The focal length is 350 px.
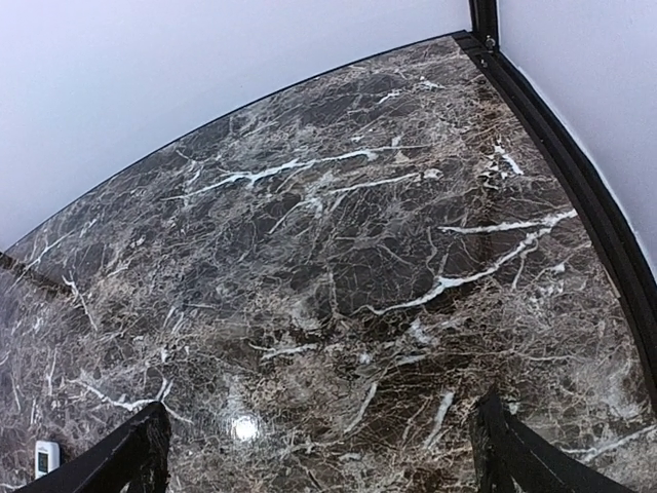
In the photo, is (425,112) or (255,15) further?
(255,15)

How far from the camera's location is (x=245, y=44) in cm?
40.9

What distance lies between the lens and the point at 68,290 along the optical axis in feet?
1.414

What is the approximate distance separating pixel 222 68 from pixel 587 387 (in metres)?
0.533

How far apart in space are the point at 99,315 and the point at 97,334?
0.025m

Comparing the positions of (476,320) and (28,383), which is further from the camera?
(28,383)

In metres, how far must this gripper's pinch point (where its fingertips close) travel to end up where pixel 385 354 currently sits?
0.157

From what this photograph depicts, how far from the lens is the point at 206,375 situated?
0.933ft

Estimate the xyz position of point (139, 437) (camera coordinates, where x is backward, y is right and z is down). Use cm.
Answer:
(-7.4, -4.7, 4.9)

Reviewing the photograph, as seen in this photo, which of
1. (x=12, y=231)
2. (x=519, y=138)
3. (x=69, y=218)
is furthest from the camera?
(x=12, y=231)

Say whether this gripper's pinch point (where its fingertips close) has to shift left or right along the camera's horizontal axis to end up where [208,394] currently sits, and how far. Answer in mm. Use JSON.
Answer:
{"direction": "left", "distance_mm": 95}

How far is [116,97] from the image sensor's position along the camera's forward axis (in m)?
0.435

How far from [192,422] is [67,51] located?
0.499 m

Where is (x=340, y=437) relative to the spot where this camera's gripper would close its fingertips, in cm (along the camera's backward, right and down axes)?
(-13.0, 1.5, 8.2)

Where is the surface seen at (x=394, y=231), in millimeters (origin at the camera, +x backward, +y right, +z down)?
(-284, 62, -13)

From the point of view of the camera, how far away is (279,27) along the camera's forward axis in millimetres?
394

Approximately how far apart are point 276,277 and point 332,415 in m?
0.127

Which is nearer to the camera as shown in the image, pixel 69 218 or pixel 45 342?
pixel 45 342

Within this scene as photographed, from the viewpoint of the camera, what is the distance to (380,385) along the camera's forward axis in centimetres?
23.2

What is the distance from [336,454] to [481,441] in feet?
0.539

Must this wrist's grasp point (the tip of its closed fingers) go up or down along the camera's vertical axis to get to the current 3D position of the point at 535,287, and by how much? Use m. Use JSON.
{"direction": "up", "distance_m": 0.023}

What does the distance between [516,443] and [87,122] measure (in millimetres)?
627

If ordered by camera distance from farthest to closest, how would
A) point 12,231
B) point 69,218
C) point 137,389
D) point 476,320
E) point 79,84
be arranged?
point 12,231 → point 69,218 → point 79,84 → point 137,389 → point 476,320

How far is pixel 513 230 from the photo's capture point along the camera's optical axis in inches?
9.67

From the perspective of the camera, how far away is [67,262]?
1.527ft

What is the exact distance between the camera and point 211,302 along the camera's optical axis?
0.319m

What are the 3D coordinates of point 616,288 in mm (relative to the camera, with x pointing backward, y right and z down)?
(-194, 219, 30)
